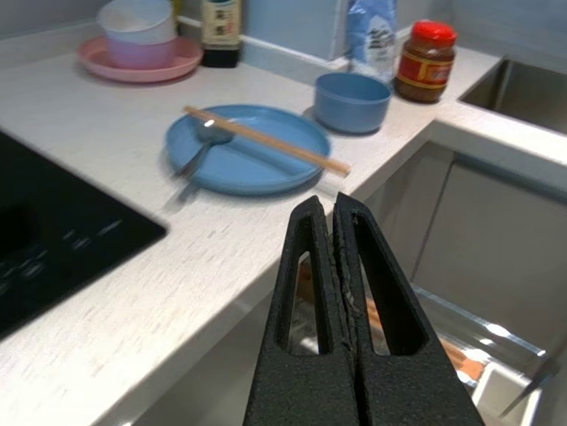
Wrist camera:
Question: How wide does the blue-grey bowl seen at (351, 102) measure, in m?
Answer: about 0.104 m

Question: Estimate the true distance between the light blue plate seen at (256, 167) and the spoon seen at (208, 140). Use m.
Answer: about 0.078 m

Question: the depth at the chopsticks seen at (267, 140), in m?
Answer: about 0.569 m

